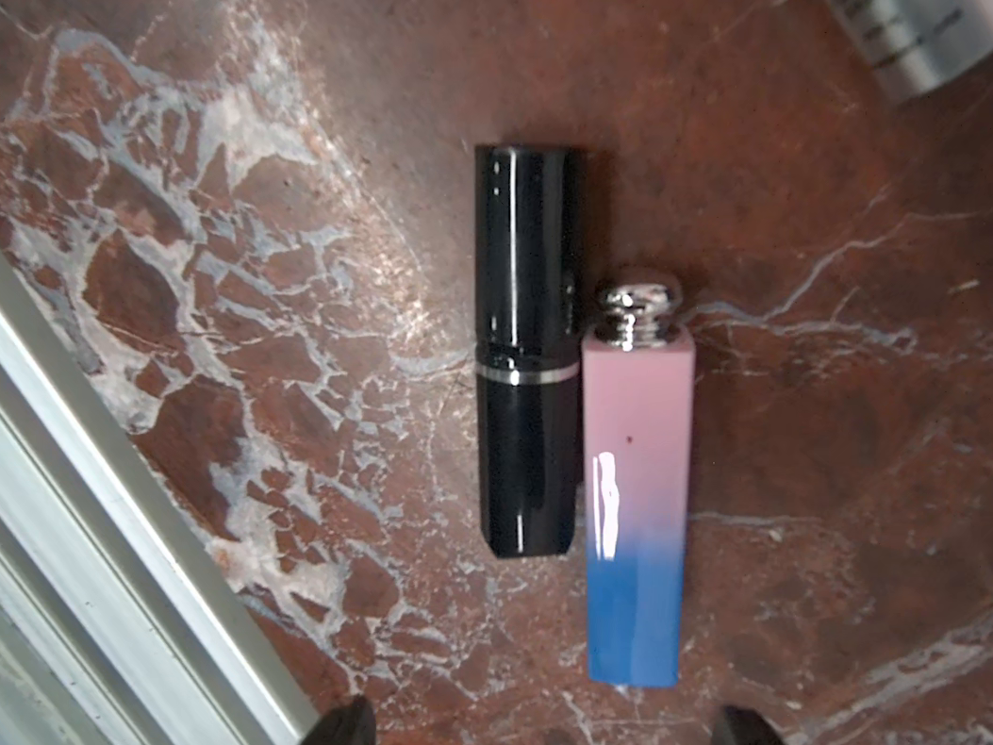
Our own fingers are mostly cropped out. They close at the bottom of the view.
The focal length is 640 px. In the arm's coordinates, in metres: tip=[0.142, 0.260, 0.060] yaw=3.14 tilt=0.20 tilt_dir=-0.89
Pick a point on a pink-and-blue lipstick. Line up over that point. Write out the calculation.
Pink-and-blue lipstick: at (637, 479)
Going straight down, the gripper lands at: (570, 530)
Offset right in the picture ≈ 0.013 m
Offset up in the picture ≈ 0.023 m
Picture right, in the arm's axes = (cos(yaw), sin(yaw)) = (cos(3.14), sin(3.14)) = (-1.000, 0.002)
Picture up, in the arm's axes = (-sin(yaw), cos(yaw)) = (-0.002, -1.000)
Move = offset right * picture right + offset up * picture up = 0.013 * (-1.000, 0.002) + 0.023 * (-0.002, -1.000) = (-0.013, -0.023) m
Goal = tip + move = (0.142, 0.260) + (-0.013, -0.023) = (0.129, 0.237) m
Distance to move = sqrt((-0.013)^2 + (-0.023)^2) = 0.026 m
Already lined up (within 0.02 m)? 0.026 >= 0.02, so no
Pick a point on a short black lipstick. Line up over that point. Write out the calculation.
Short black lipstick: at (526, 352)
Going straight down, the gripper lands at: (570, 530)
Offset right in the picture ≈ -0.008 m
Offset up in the picture ≈ 0.045 m
Picture right, in the arm's axes = (cos(yaw), sin(yaw)) = (cos(3.14), sin(3.14)) = (-1.000, 0.002)
Picture up, in the arm's axes = (-sin(yaw), cos(yaw)) = (-0.002, -1.000)
Move = offset right * picture right + offset up * picture up = -0.008 * (-1.000, 0.002) + 0.045 * (-0.002, -1.000) = (0.008, -0.045) m
Goal = tip + move = (0.142, 0.260) + (0.008, -0.045) = (0.150, 0.215) m
Distance to move = sqrt(0.008^2 + (-0.045)^2) = 0.046 m
Already lined up (within 0.02 m)? 0.046 >= 0.02, so no
